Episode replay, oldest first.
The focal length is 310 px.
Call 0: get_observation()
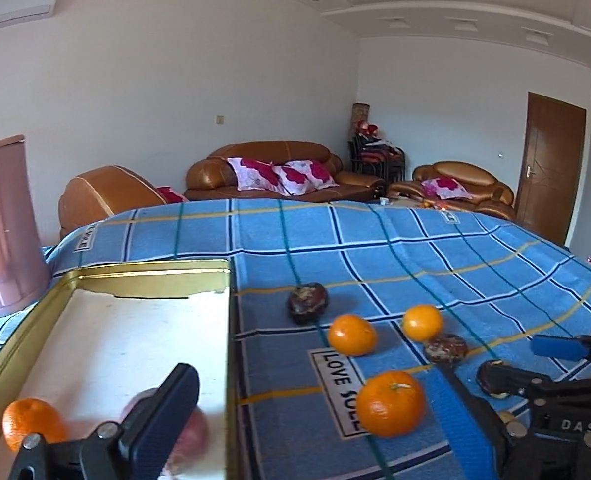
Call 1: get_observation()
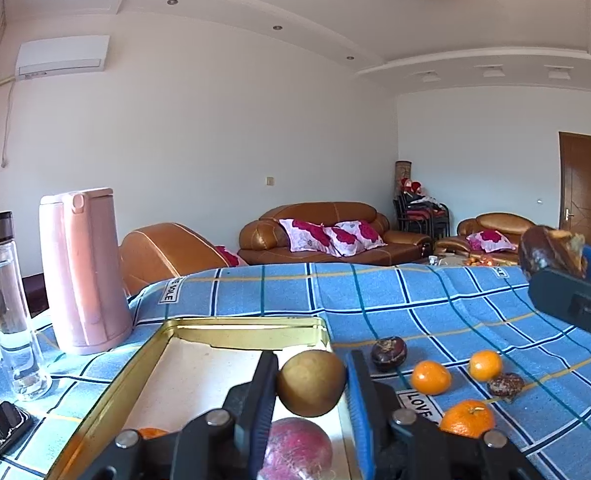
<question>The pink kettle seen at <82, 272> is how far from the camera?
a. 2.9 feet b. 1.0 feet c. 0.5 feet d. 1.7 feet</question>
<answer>b.</answer>
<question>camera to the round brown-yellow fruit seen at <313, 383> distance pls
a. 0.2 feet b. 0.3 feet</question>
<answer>b.</answer>
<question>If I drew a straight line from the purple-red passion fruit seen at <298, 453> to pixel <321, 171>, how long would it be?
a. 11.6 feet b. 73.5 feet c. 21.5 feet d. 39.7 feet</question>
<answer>a.</answer>
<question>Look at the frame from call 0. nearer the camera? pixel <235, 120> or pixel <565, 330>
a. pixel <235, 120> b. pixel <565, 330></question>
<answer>b.</answer>
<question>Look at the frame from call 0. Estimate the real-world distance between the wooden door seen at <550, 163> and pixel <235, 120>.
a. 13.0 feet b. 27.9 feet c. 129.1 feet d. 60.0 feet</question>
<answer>a.</answer>
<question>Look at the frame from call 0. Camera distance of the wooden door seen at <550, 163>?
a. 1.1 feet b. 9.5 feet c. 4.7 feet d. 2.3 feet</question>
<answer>b.</answer>
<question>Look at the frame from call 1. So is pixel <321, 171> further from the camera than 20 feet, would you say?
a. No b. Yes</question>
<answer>a.</answer>
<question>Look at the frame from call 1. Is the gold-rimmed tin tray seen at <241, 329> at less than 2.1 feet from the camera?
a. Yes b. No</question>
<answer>a.</answer>
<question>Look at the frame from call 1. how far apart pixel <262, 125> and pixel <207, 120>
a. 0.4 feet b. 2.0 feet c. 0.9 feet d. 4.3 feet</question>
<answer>b.</answer>
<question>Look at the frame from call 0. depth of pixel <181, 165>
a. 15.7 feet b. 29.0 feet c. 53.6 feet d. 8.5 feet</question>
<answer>d.</answer>
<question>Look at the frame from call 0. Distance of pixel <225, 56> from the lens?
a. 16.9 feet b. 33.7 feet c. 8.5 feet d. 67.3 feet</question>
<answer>c.</answer>
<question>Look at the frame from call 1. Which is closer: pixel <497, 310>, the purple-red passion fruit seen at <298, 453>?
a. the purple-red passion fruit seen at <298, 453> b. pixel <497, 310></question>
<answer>a.</answer>
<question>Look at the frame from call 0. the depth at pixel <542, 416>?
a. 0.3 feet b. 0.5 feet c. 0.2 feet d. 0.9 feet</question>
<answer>a.</answer>
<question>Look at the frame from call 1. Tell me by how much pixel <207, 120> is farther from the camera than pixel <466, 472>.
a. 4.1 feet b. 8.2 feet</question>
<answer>b.</answer>
